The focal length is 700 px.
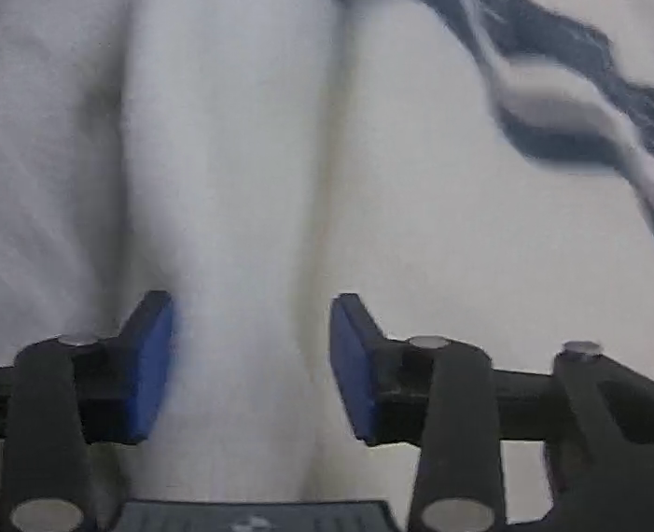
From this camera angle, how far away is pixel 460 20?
1.158 ft

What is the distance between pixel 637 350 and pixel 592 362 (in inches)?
9.88

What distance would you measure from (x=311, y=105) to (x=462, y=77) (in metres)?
0.10

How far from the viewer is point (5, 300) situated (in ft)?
0.61

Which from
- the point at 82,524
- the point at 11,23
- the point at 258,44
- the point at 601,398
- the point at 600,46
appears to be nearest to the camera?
the point at 82,524

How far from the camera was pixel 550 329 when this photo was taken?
0.29 m

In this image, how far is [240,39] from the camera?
0.883ft

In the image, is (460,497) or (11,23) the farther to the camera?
(11,23)

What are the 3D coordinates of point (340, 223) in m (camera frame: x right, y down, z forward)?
(0.005, -0.015, 0.249)

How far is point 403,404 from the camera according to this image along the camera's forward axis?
105 millimetres

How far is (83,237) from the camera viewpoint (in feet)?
0.69

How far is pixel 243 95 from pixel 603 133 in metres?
0.24

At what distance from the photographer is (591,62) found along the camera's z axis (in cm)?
44.2

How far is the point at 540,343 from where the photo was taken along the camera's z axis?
11.00 inches

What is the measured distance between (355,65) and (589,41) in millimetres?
255

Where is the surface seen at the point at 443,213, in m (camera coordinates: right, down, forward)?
(0.048, -0.021, 0.280)

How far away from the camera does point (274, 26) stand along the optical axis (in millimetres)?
283

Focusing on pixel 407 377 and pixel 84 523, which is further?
pixel 407 377

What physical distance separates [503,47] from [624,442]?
0.36 m

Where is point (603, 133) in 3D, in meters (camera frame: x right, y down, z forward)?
(0.171, -0.075, 0.394)

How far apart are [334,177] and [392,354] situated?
0.16 meters

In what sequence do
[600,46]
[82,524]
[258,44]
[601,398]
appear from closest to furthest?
[82,524] → [601,398] → [258,44] → [600,46]

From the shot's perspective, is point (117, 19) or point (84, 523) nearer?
point (84, 523)
